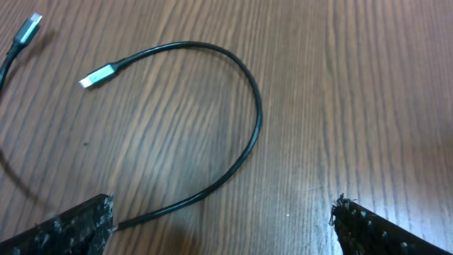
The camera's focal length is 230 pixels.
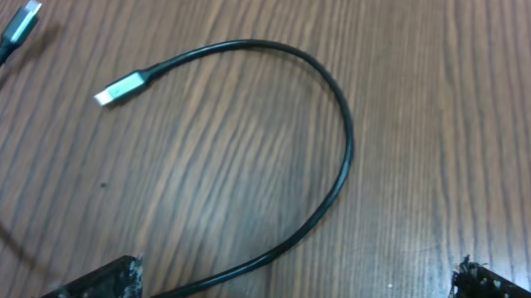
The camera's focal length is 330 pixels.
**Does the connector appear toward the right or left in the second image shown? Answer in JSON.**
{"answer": "left"}

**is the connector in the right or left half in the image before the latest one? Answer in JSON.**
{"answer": "left"}

